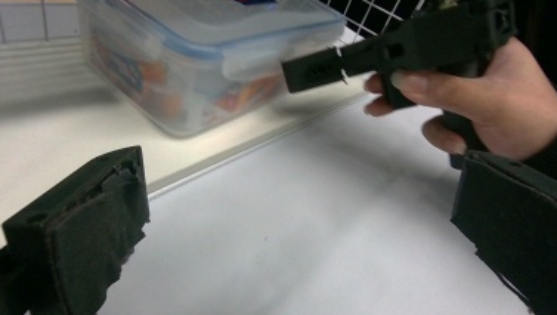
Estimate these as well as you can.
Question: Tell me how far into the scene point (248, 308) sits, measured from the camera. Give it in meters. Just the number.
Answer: 0.159

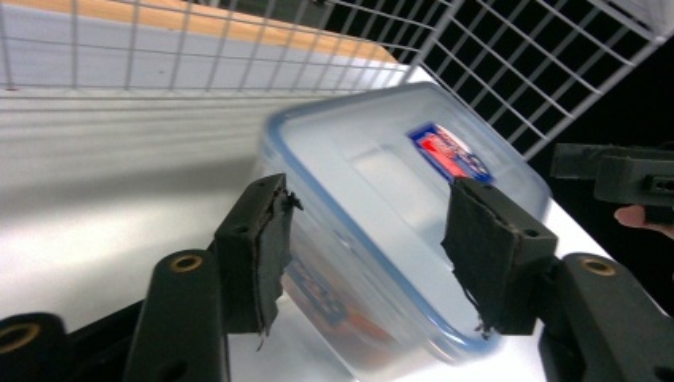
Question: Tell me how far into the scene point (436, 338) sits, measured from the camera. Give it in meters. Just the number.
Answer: 0.099

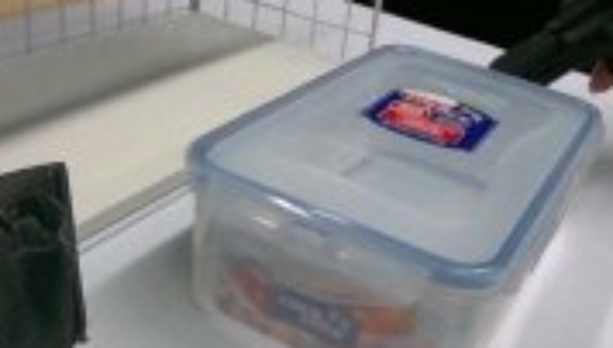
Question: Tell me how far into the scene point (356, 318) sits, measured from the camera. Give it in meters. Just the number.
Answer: 0.250

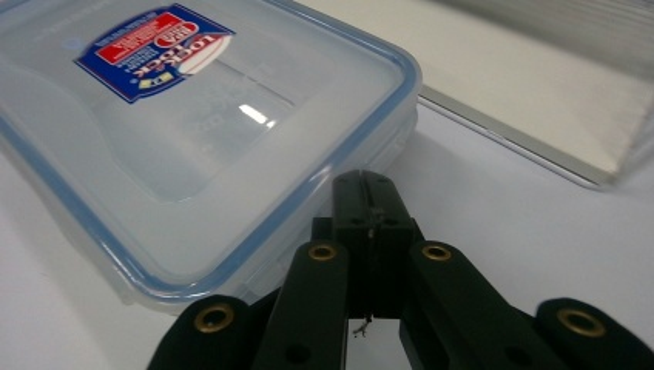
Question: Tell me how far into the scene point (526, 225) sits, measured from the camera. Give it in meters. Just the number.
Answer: 0.161

